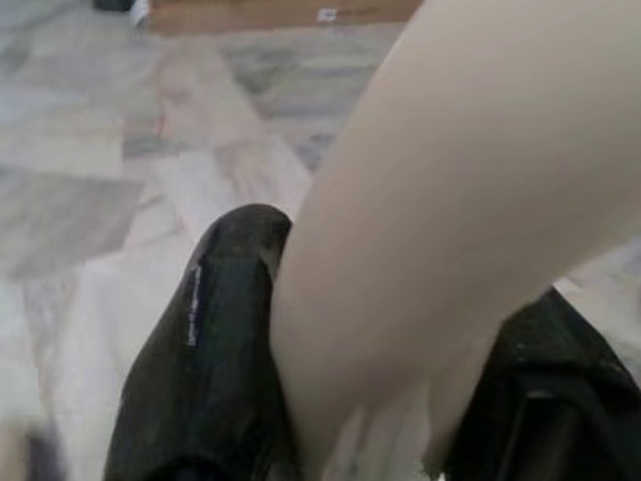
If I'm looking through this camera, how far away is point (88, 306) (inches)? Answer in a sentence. The depth is 39.0 inches.
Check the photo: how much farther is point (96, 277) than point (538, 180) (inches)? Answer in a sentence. Point (96, 277) is farther by 38.1 inches.
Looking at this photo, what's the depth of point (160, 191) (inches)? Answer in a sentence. The camera is 47.5 inches from point (160, 191).
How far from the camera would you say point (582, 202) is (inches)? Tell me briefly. About 2.7 inches.
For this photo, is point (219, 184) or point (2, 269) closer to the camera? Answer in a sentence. Point (2, 269) is nearer the lens.
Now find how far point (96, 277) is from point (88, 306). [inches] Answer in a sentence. They're about 2.6 inches apart.
